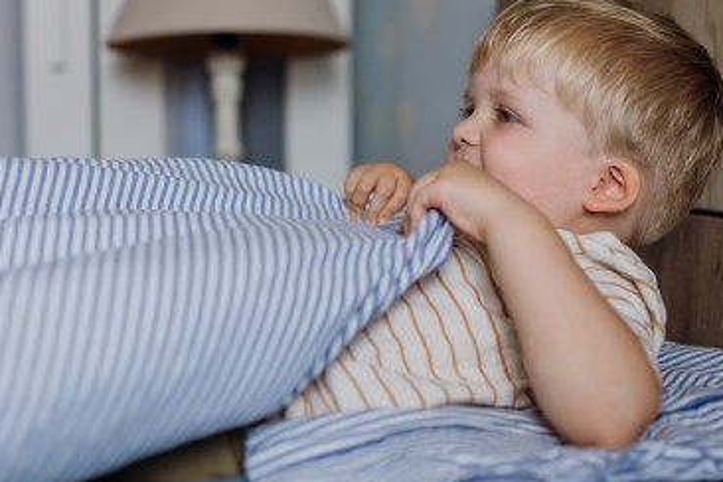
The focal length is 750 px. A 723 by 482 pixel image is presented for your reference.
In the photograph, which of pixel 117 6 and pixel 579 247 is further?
pixel 117 6

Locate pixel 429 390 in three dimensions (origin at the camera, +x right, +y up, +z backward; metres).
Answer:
(0.05, -0.11, -0.58)

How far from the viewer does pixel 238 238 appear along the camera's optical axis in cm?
47

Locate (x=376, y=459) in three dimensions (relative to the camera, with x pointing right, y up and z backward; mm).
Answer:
(8, -137, -486)

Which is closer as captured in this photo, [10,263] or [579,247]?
[10,263]

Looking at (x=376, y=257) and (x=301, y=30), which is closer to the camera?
(x=376, y=257)

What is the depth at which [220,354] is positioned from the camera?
1.45ft

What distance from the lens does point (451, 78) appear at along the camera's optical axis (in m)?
1.63

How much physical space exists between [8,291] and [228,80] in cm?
137

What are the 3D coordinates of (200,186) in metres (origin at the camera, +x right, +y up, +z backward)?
(-0.15, 0.05, -0.67)

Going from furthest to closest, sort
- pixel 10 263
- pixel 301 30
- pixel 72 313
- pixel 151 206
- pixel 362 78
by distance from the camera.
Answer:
pixel 362 78, pixel 301 30, pixel 151 206, pixel 10 263, pixel 72 313

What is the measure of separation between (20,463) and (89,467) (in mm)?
46

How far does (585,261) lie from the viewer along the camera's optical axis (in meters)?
0.65

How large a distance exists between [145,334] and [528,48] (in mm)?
475

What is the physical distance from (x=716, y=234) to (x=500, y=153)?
37 cm

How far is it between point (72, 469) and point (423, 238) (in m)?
0.28

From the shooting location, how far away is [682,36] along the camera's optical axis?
30.2 inches

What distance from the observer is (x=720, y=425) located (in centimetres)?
58

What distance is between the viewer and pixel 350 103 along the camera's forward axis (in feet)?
6.38

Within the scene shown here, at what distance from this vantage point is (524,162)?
2.33ft

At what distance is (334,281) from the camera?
489 mm

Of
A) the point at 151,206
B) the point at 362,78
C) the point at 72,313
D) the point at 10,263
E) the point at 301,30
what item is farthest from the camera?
the point at 362,78

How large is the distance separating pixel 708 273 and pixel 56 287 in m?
0.80
